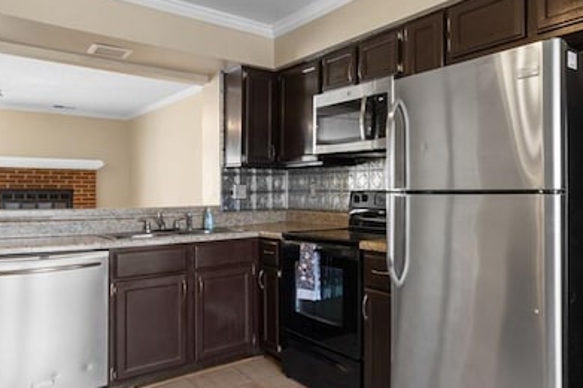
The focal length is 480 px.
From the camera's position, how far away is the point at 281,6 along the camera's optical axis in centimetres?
364

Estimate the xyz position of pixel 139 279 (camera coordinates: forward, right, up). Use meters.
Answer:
(3.14, -0.94, -0.54)

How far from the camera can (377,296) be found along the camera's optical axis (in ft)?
8.10

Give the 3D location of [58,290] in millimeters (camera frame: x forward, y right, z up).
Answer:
(2873, -1293, -549)

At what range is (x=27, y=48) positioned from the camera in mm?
3617

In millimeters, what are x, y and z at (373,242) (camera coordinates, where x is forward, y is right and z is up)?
(2509, 439, -258)

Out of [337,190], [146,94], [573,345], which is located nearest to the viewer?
[573,345]

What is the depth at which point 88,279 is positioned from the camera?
297 cm

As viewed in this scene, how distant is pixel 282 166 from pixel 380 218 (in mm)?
1193

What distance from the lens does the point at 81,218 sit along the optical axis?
357 centimetres

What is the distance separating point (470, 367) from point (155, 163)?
6.37 m

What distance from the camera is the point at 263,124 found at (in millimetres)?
3994

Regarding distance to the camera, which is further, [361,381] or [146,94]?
[146,94]

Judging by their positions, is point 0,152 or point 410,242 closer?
point 410,242

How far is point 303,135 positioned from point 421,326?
6.81 ft

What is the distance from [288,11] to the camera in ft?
12.2

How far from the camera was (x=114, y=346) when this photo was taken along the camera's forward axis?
10.0ft

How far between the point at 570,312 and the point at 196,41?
3116 millimetres

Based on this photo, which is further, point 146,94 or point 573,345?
point 146,94

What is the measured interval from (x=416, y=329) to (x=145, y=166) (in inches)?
258

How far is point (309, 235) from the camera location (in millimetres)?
3035

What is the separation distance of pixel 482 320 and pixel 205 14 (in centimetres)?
299

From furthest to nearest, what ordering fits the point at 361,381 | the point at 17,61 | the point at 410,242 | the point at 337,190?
the point at 17,61, the point at 337,190, the point at 361,381, the point at 410,242
